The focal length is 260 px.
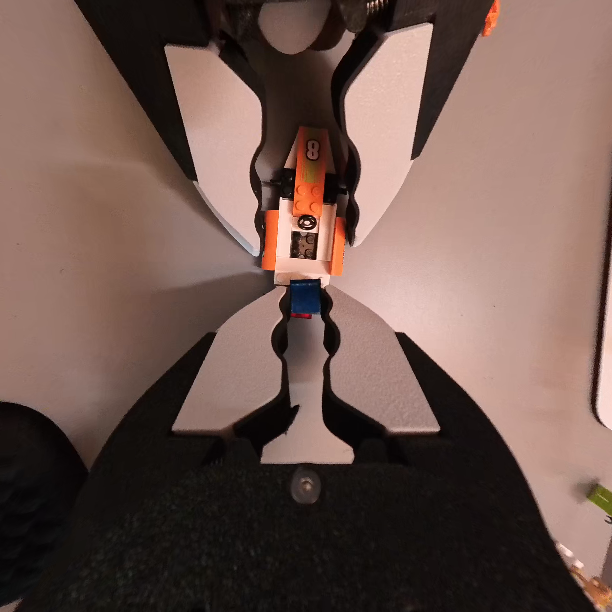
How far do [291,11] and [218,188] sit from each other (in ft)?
0.200

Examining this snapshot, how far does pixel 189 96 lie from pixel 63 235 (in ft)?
0.414

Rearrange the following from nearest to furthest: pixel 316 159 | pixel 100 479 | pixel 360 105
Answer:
pixel 100 479 < pixel 360 105 < pixel 316 159

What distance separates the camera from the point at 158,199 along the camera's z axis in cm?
14.9

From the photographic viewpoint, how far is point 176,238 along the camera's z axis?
0.503ft

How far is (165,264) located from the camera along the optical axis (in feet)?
0.509

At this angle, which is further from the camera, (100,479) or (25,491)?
(25,491)

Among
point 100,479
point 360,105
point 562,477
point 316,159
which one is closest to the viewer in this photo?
point 100,479

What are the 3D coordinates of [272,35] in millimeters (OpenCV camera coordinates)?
(-12, -95, 90)

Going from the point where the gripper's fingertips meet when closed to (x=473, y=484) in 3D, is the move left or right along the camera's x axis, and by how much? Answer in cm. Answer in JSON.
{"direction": "right", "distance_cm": 3.5}

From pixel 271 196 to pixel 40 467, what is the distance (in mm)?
210

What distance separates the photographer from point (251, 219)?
0.121 m

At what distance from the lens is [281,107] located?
0.147 meters

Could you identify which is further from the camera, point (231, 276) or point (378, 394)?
point (231, 276)

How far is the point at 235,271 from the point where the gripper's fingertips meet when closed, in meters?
0.048

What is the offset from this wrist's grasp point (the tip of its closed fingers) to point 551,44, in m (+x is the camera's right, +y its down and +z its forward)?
(0.146, -0.147, 0.008)

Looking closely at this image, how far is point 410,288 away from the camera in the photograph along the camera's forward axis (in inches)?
6.66

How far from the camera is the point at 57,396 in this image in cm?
16.1

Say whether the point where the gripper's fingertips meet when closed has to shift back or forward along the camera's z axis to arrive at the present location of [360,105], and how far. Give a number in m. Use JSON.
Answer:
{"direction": "back", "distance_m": 0.058}

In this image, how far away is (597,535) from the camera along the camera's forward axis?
0.212 meters

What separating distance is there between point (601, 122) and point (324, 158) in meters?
0.180

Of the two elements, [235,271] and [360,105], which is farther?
[235,271]

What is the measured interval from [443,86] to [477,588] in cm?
12.5

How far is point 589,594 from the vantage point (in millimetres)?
184

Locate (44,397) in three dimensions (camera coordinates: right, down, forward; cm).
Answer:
(-16.4, 5.8, 16.1)

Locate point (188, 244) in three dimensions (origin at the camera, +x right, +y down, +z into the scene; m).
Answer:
(-0.071, -0.037, 0.154)

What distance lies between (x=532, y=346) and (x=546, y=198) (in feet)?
0.328
